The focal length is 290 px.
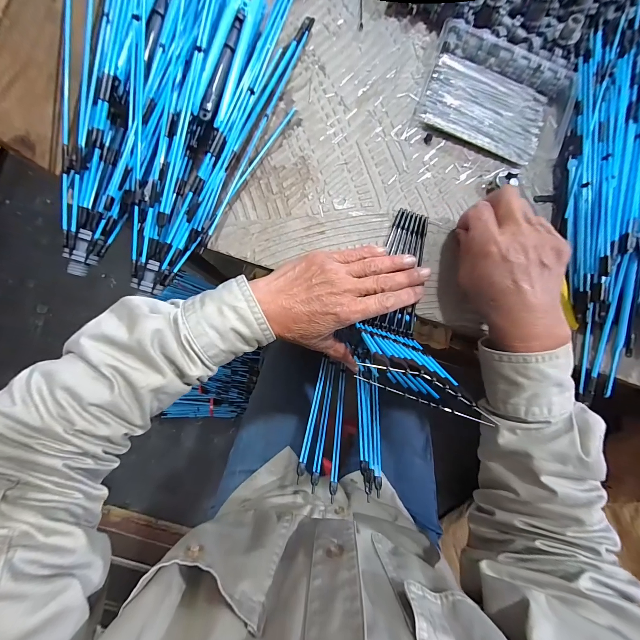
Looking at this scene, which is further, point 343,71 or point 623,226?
point 343,71

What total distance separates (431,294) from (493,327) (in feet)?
0.210

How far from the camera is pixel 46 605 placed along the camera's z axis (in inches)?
5.99

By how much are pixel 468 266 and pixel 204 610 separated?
0.308 metres

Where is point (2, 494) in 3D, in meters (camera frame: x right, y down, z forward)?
(-0.178, 0.098, 0.163)

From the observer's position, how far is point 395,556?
0.246 m

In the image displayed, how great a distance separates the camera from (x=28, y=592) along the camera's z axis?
0.481 ft

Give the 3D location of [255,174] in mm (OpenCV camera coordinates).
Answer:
(-63, -142, 284)

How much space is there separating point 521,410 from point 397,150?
0.882ft

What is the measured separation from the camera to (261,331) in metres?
0.240

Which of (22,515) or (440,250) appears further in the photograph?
(440,250)

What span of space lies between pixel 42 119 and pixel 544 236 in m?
0.406

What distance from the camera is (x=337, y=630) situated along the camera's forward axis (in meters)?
0.158

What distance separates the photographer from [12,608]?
0.469 ft

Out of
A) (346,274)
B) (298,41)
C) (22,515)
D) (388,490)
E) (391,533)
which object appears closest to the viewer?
(22,515)

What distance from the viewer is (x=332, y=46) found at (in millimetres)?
303

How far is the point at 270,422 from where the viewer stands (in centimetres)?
45.5

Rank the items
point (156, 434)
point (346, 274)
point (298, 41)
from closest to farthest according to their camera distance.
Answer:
point (346, 274), point (298, 41), point (156, 434)

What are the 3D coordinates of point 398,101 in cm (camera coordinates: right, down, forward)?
(8.2, -22.6, 30.3)

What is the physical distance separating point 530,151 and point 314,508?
1.539 feet

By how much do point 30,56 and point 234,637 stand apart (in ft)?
1.313

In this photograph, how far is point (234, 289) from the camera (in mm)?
240

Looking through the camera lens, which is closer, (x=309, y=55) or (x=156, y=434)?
(x=309, y=55)
